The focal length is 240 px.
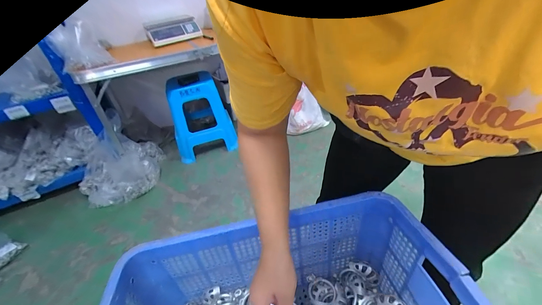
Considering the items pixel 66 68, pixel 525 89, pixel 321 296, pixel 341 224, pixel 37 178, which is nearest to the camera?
pixel 525 89

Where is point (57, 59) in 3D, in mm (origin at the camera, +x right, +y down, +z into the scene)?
(-739, -322, 839)

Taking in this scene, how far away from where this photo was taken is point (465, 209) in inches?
18.30

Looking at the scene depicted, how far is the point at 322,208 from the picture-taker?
46.7 centimetres

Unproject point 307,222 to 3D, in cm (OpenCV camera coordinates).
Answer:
(7.3, 13.7, 47.7)

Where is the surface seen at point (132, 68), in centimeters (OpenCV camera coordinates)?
(-61.4, -37.2, 107.4)

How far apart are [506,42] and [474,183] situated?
0.416 m

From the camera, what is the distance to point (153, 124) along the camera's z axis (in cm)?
151.6

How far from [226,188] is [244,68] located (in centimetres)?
105.6

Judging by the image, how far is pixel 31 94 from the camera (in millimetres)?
839

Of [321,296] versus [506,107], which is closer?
[506,107]

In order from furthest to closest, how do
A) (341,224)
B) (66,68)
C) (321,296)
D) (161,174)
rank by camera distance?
(161,174) → (66,68) → (321,296) → (341,224)

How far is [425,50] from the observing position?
170 mm

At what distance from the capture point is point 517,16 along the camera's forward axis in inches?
5.24

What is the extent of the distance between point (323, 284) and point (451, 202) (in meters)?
0.335

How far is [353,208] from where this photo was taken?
0.477 meters

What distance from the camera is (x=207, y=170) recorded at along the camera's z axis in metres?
1.399

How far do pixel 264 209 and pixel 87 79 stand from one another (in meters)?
0.935

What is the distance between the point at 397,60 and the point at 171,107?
121.8 centimetres

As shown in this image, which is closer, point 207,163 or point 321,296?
point 321,296

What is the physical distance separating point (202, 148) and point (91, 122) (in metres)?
0.641

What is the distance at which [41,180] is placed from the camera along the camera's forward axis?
40.49 inches

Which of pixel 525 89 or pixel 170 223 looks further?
pixel 170 223
